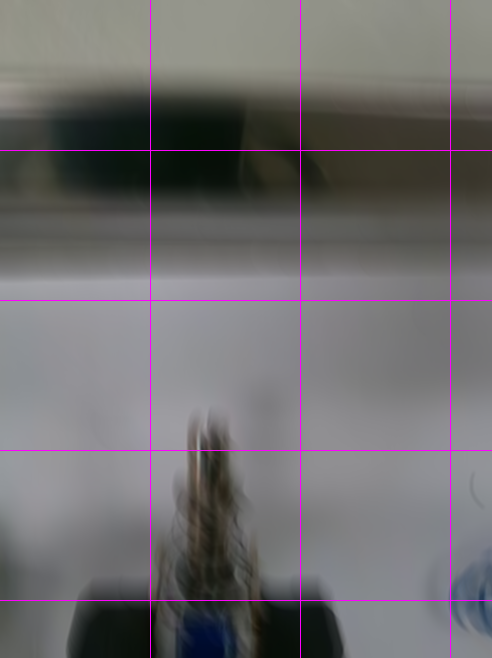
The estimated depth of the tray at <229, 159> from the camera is 6.9 cm.
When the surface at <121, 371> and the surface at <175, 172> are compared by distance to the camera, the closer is the surface at <175, 172>.
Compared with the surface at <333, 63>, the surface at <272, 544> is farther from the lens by 2.3 cm.
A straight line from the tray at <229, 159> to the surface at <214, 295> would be 3.7 cm long.
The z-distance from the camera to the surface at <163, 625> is 9.7 cm.
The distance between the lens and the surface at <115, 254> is 9.8 cm.
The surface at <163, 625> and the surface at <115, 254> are 5.5 cm apart.
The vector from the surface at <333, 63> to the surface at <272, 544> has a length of 8.1 cm.
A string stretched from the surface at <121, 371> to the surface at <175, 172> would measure 4.5 cm.
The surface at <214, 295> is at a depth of 10.4 cm.
